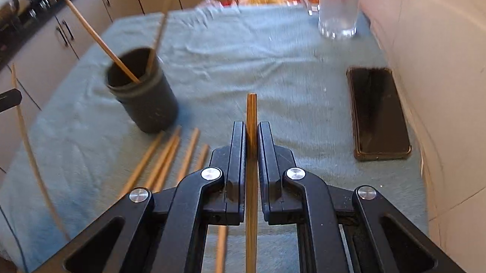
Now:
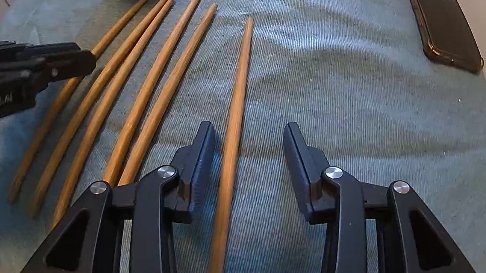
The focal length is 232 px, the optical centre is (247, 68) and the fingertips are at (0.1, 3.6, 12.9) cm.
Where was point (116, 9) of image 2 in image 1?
[140, 142]
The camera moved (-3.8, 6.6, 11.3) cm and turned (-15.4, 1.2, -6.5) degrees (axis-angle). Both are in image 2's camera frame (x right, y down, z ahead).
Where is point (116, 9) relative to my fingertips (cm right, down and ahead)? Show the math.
Match in image 1: (140, 142)
Lens distortion: too large to triangulate
Depth ≈ 19.9 cm
Right of the camera ≈ -13.1 cm
Down from the camera ≈ -5.9 cm
From the fingertips = (right, down, depth) − fingertips = (-13.1, -5.9, 19.9) − (0.1, 3.6, 12.9) = (-13.2, -9.5, 7.0) cm
Between the fingers? no
